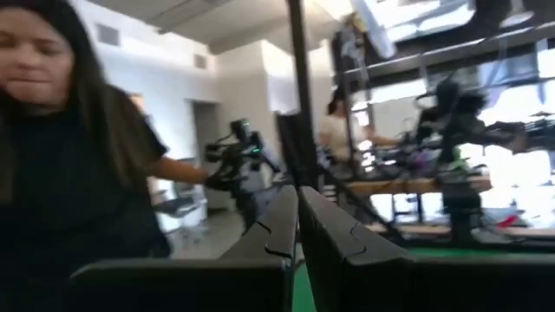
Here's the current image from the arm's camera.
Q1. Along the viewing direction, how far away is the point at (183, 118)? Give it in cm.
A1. Estimated at 399.4 centimetres.

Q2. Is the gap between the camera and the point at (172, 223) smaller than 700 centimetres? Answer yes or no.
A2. Yes

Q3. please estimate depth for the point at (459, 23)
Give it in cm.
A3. It's 307.2 centimetres away.

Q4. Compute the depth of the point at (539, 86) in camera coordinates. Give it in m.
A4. The camera is 3.071 metres from the point at (539, 86).

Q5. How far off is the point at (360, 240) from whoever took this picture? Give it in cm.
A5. The camera is 6.6 centimetres from the point at (360, 240).

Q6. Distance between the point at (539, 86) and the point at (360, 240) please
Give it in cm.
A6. Somewhere around 423.6 centimetres.

